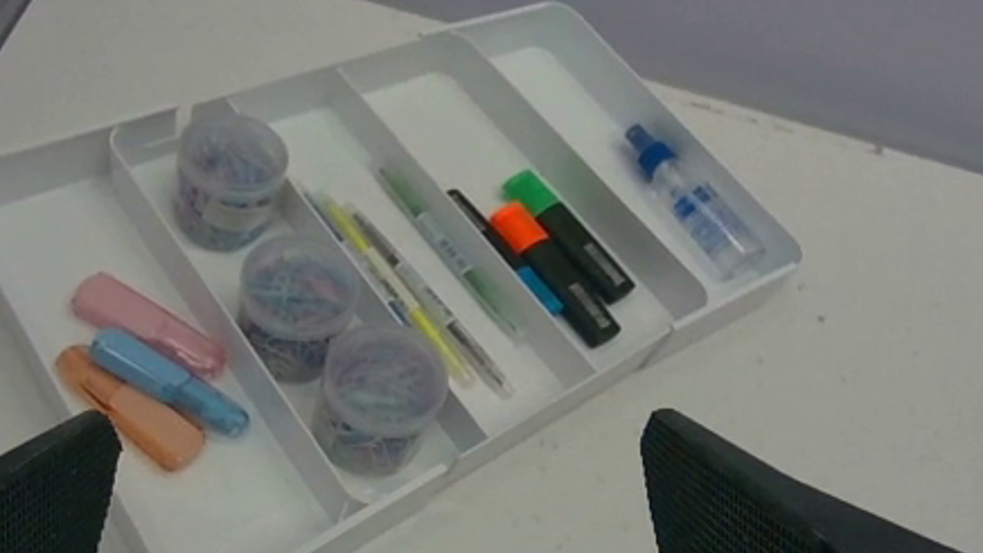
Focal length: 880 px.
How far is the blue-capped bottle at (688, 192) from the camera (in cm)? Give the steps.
True size ~ 13.1 cm
Opposite edges: (634, 125), (748, 268)
Apparent size = sqrt((748 - 634)**2 + (268 - 125)**2) = 183 px
Distance = focal length * true size / apparent size = 880 * 13.1 / 183 = 63.0 cm
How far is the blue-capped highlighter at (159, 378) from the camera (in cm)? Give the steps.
True size ~ 8.5 cm
Opposite edges: (95, 338), (242, 430)
Apparent size = sqrt((242 - 95)**2 + (430 - 338)**2) = 173 px
Distance = focal length * true size / apparent size = 880 * 8.5 / 173 = 43.2 cm
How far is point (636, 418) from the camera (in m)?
0.51
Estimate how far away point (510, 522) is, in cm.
45.4
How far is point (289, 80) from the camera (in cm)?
55.2
